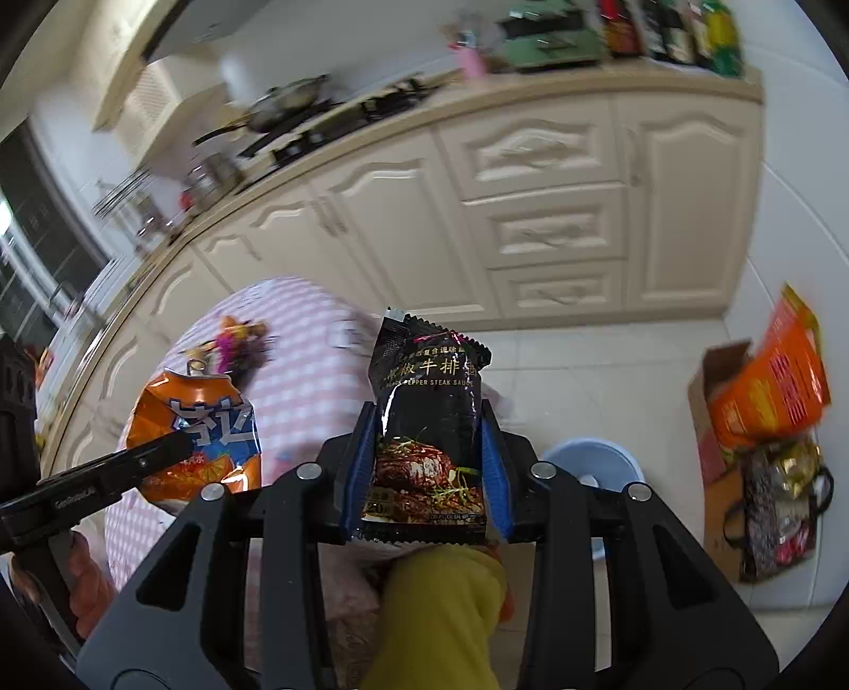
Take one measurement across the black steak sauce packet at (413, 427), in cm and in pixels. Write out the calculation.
True size ≈ 3.3 cm
Opposite edges: (377, 426), (477, 431)
Apparent size = √((477 - 377)² + (431 - 426)²) = 100 px
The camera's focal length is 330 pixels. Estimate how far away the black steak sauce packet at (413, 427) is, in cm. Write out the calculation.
Distance = focal length · true size / apparent size = 330 · 3.3 / 100 = 10.9 cm
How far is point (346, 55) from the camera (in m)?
0.925
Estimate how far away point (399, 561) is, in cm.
32.1
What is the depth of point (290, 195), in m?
0.870
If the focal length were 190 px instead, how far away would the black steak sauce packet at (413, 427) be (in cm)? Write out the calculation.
Distance = focal length · true size / apparent size = 190 · 3.3 / 100 = 6.3 cm
